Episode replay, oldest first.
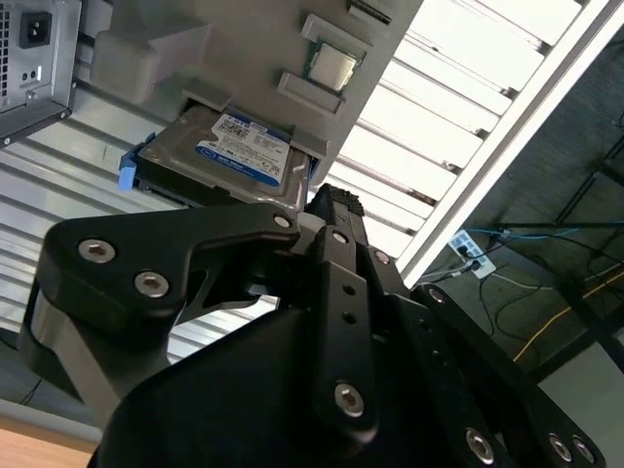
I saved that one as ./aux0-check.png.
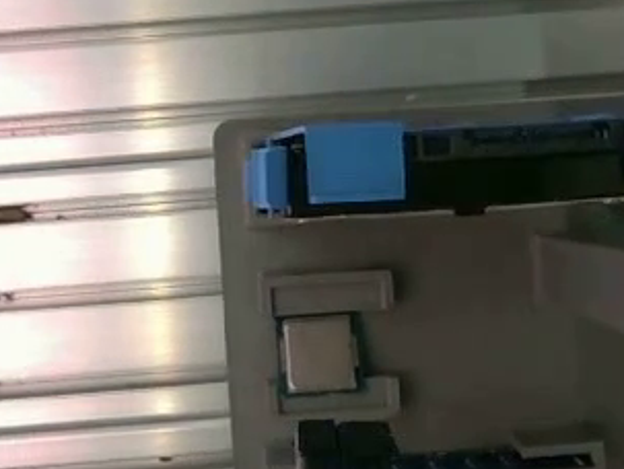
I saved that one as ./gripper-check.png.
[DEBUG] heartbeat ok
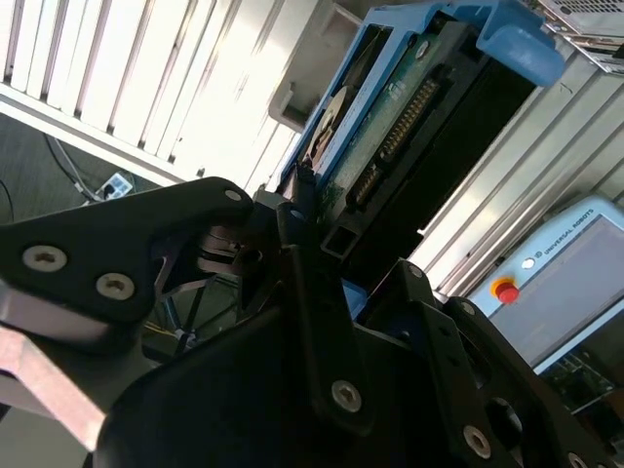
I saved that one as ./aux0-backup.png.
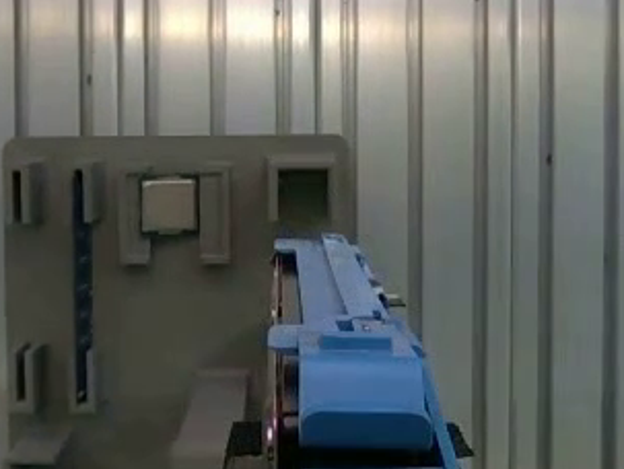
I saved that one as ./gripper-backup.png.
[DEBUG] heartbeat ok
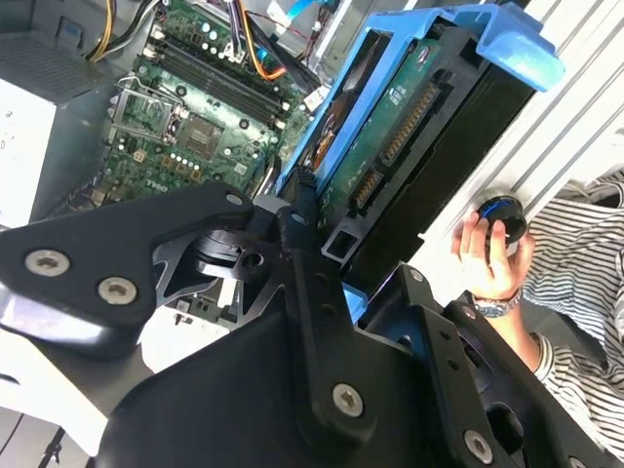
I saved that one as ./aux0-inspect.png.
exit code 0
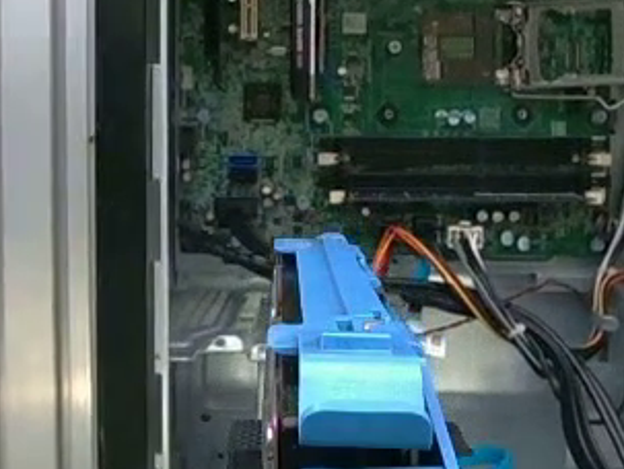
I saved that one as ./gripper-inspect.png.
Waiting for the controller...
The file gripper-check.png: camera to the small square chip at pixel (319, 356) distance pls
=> 0.37 meters
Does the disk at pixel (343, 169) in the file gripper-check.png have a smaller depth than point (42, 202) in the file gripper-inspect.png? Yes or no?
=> Yes
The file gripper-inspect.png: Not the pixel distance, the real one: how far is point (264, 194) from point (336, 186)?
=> 0.04 meters
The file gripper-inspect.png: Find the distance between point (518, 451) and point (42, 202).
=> 0.32 meters
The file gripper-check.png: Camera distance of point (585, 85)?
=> 0.38 meters
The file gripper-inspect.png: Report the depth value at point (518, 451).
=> 0.50 meters
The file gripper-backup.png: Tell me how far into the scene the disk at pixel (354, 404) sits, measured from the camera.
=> 0.12 meters
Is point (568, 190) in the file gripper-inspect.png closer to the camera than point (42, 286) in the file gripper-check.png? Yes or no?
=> No
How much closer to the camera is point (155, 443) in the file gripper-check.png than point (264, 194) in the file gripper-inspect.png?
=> 0.07 meters
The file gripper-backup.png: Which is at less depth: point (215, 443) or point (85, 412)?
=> Point (215, 443)
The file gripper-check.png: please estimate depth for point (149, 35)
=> 0.37 meters
